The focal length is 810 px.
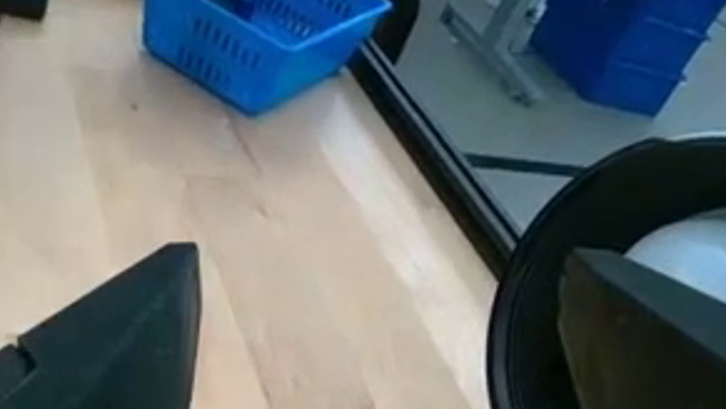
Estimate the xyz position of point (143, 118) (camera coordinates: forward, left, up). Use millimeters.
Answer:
(430, 120, 47)

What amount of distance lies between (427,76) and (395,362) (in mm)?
2598

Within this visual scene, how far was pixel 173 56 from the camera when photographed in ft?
1.568

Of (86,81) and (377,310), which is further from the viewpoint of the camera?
(86,81)

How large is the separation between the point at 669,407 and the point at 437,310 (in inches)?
12.66

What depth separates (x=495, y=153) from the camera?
2589 mm

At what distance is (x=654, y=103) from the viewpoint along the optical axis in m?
3.402

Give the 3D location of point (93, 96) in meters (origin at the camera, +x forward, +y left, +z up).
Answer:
(0.427, 0.148, 0.059)

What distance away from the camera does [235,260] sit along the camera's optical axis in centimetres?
37.1

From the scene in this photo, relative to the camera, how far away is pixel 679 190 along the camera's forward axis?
227mm

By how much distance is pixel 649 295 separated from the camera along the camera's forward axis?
0.293 feet

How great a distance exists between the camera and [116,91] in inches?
17.34

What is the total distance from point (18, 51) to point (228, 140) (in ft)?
0.420

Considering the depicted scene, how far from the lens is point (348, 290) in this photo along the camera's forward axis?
1.269 feet

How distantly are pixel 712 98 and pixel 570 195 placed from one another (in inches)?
145.60

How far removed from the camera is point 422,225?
0.459 m

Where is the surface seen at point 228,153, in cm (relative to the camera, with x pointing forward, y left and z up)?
(43.6, 7.5, 2.8)

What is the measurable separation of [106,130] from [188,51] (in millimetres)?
86

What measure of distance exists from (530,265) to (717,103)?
3667 mm

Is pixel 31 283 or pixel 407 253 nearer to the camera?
pixel 31 283

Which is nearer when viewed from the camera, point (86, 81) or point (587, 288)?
point (587, 288)

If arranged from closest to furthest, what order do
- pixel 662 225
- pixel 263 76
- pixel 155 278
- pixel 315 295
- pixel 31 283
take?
pixel 155 278 < pixel 662 225 < pixel 31 283 < pixel 315 295 < pixel 263 76

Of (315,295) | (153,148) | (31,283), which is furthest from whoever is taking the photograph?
(153,148)
